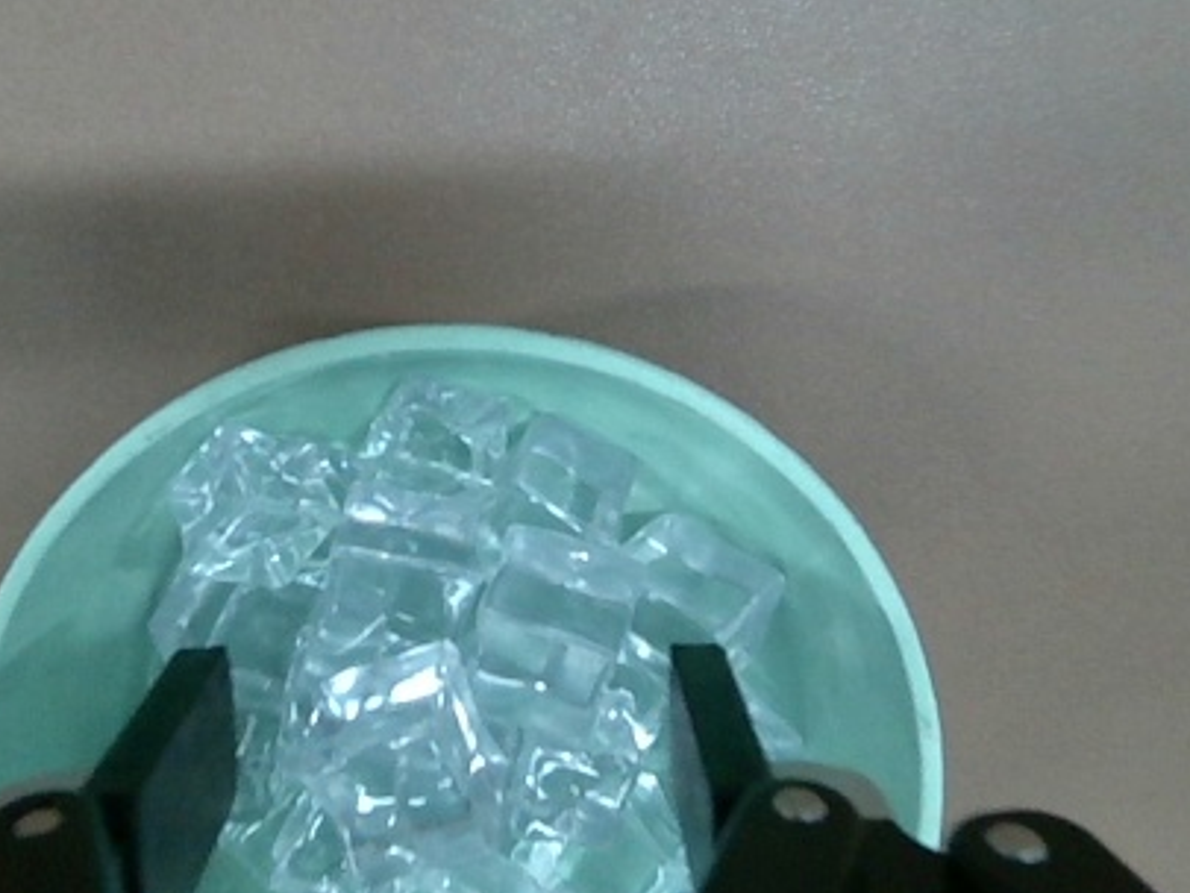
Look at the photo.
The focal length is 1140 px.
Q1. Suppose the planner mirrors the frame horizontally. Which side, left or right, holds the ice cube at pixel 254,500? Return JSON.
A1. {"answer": "right"}

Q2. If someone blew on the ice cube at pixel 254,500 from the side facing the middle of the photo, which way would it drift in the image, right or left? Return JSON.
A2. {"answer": "left"}

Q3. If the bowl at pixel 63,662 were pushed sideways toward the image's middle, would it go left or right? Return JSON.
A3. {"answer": "right"}

